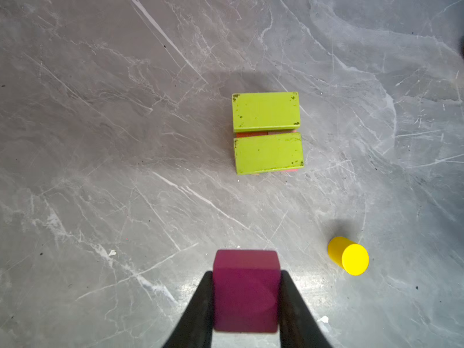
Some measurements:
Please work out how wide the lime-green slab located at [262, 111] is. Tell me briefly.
Roughly 3.2 centimeters.
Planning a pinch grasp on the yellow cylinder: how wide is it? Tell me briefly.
roughly 2.8 centimeters
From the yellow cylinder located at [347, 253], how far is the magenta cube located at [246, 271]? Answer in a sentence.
The distance is about 16.2 centimeters.
